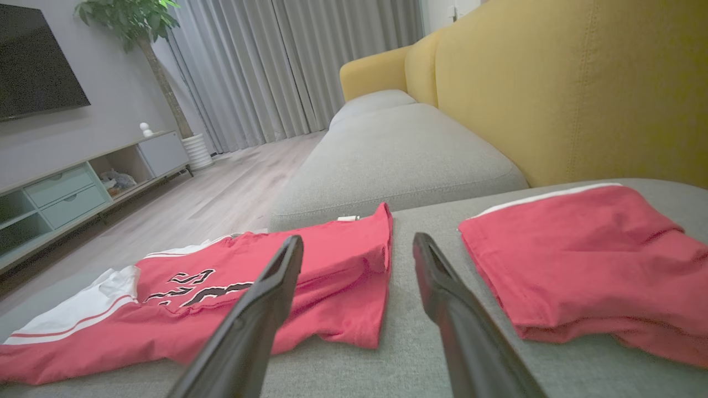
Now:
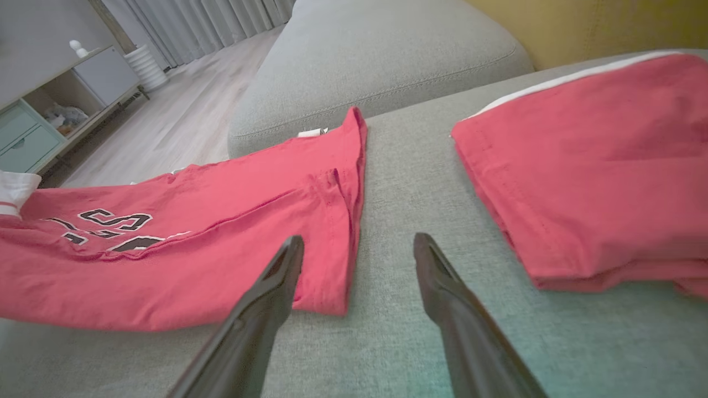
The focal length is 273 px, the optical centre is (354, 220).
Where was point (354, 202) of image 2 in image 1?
[385, 270]
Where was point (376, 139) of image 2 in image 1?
[400, 227]
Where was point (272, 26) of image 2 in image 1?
[309, 132]
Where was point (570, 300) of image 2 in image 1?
[546, 349]
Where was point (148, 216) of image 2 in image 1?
[212, 270]
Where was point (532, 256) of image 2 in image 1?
[515, 310]
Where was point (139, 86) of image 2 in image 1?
[187, 165]
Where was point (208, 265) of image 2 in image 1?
hidden
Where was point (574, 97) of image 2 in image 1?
[544, 209]
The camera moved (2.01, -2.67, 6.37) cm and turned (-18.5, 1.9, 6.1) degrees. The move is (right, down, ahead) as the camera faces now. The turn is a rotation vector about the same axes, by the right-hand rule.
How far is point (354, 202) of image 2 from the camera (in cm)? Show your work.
In image 1: (385, 270)
Lens distortion: small
Corrected for the turn = (385, 270) rotated by (18.5, -1.9, -6.1) degrees = (376, 178)
Parallax in y = 178 - 202 = -24 px
Pixels from centre = 178 - 220 = -42 px
Depth = (focal length * move down - pixels from centre * move ahead) / parallax = (273 * (-2.67) - (-42) * 6.37) / (-24) = (-728.91 - (-267.54)) / (-24) = -461.37 / (-24) = 19.2 cm
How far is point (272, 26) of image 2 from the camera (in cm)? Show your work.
In image 1: (309, 132)
Lens distortion: small
Corrected for the turn = (309, 132) rotated by (18.5, -1.9, -6.1) degrees = (275, 25)
Parallax in x = 275 - 272 = 3 px, too small to triangulate
Estimated depth ~ 297.3 cm
